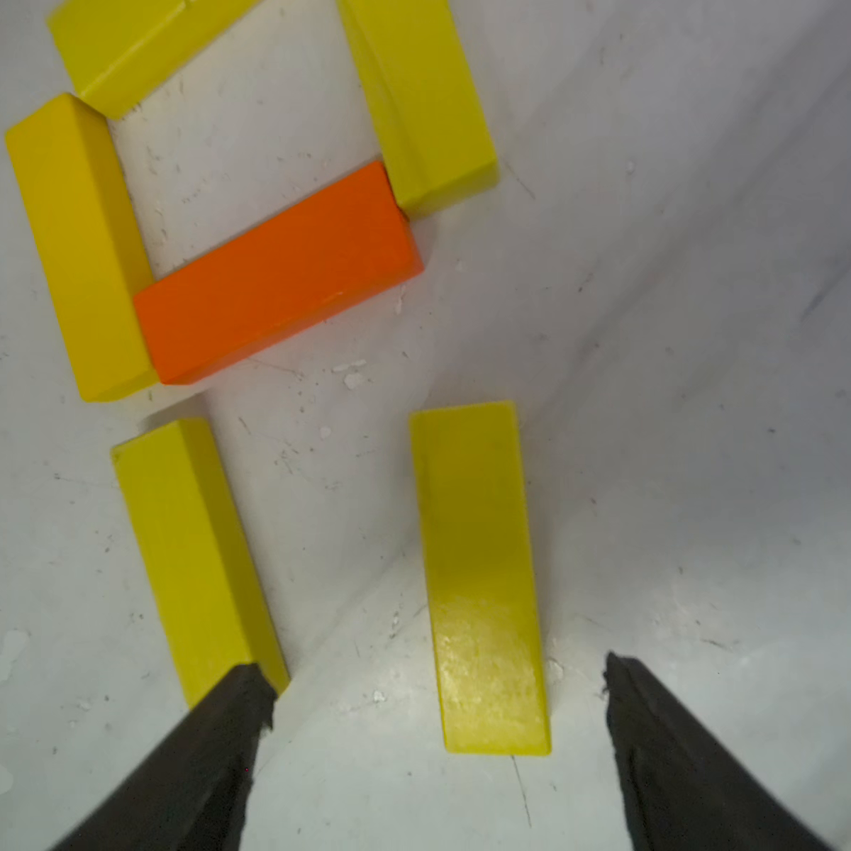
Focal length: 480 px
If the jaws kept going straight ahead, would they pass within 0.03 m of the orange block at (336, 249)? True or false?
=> false
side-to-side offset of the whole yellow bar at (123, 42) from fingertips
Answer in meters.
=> left: 0.098
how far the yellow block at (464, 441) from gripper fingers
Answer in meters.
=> 0.056
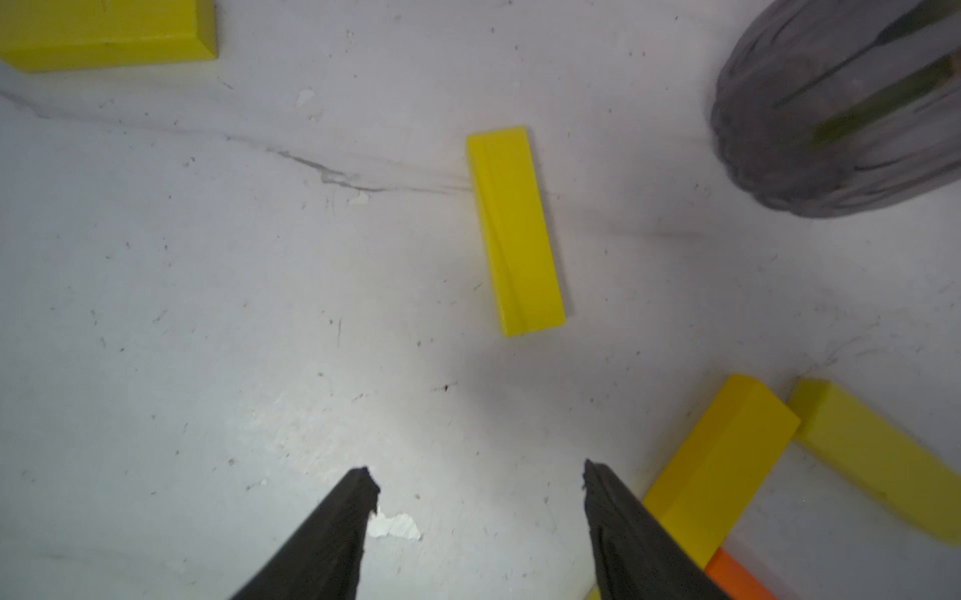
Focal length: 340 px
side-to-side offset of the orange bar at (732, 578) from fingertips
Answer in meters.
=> right: 0.115
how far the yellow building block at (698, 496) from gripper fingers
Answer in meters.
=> 0.120
